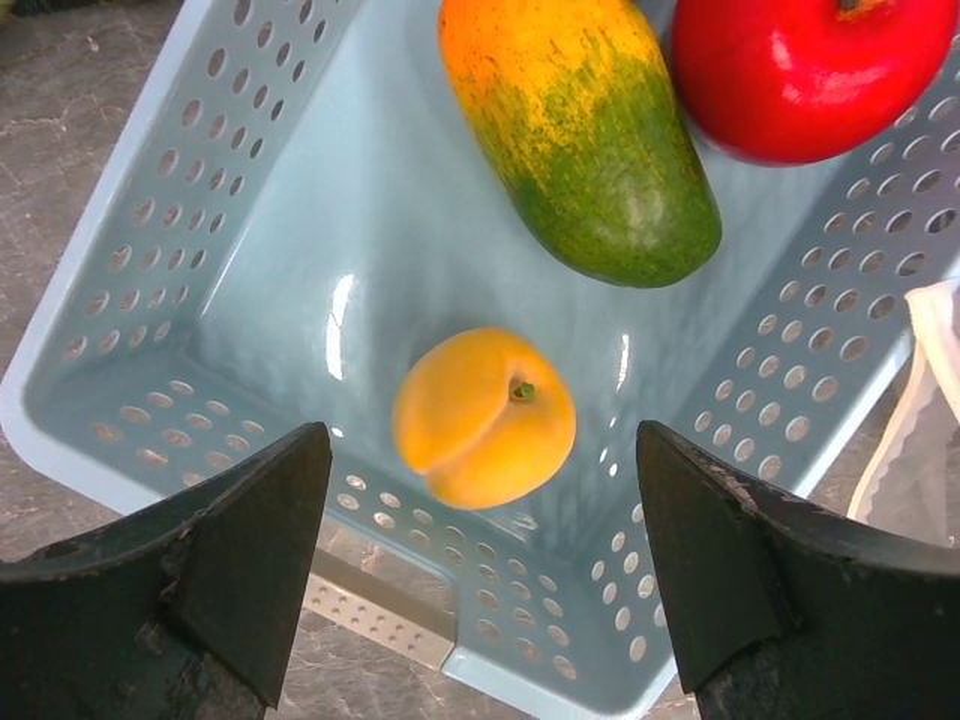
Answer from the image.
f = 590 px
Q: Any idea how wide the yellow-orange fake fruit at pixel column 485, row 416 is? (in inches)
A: 2.2 inches
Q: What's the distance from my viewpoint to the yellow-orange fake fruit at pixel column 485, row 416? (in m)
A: 0.187 meters
